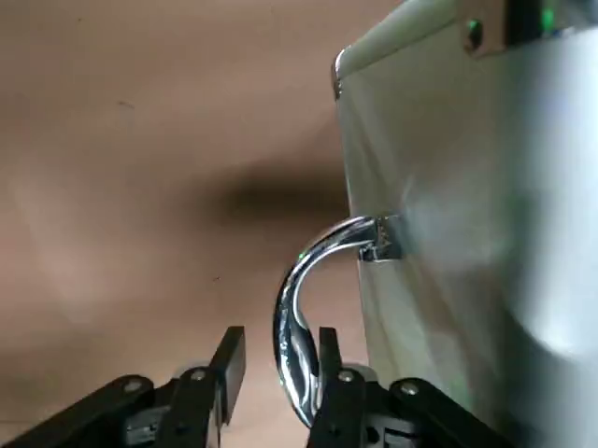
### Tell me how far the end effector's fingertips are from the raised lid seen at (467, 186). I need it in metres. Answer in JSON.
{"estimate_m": 0.099}

